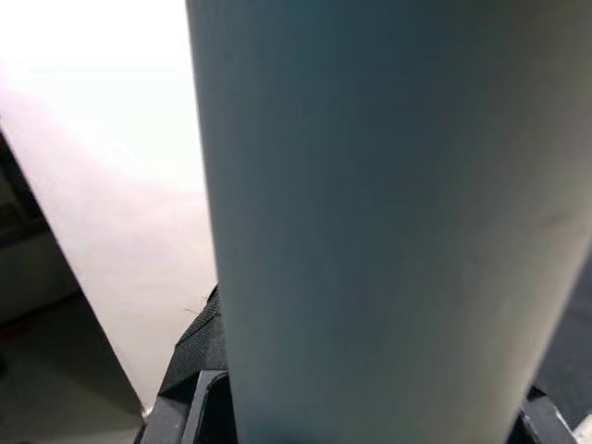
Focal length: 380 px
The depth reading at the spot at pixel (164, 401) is 6.4 centimeters.
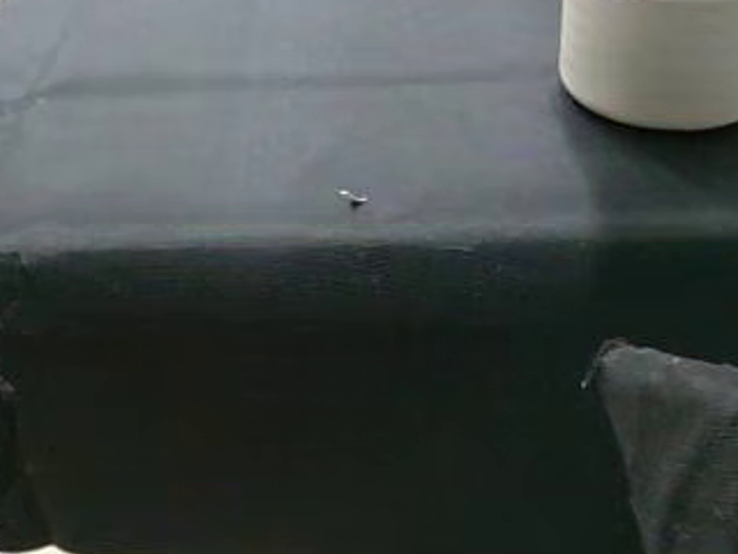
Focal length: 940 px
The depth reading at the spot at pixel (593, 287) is 22.2 centimeters.
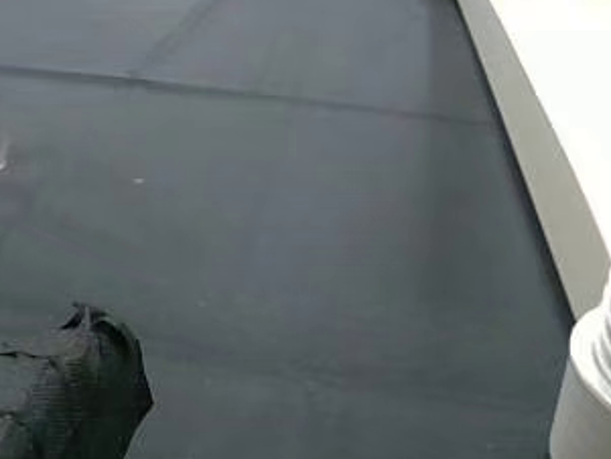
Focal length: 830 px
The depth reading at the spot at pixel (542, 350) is 25.1 centimeters.
